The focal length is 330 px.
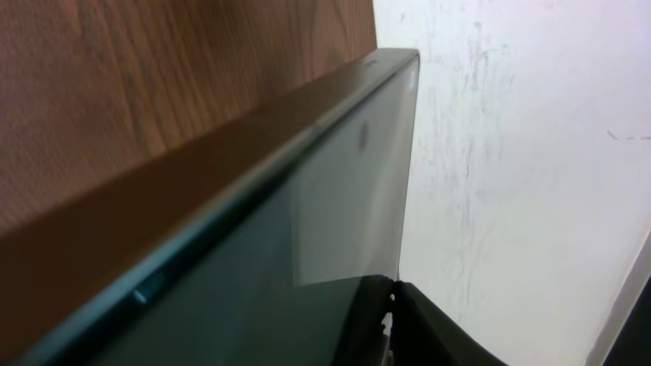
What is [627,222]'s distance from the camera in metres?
0.41

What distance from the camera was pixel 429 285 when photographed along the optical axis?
714mm

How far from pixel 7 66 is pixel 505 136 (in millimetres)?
496

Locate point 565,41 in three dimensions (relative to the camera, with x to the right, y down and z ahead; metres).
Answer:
(0.250, -0.151, 0.346)

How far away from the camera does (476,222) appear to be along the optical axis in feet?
1.79

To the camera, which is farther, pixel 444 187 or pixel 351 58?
pixel 444 187

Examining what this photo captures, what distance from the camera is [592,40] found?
1.093 feet

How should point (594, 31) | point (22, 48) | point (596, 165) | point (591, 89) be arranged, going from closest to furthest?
1. point (22, 48)
2. point (594, 31)
3. point (591, 89)
4. point (596, 165)

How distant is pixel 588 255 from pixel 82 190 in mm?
600

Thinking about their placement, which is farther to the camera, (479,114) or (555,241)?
(555,241)

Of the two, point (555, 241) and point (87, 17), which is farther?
point (555, 241)

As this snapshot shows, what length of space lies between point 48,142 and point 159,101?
82 mm

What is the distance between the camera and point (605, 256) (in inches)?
17.53

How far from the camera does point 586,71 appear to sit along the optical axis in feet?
1.15

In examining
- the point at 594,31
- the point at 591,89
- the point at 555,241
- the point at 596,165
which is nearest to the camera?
the point at 594,31

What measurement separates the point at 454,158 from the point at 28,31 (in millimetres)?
487

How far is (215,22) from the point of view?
0.956ft

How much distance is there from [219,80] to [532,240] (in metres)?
0.49

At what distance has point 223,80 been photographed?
1.026ft

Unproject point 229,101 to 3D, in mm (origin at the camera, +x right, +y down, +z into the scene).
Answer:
(-98, -81, 323)

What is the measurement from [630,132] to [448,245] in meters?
0.33

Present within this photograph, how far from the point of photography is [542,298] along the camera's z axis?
0.55 meters

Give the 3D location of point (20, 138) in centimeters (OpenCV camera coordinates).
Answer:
(-20.3, -2.9, 21.5)
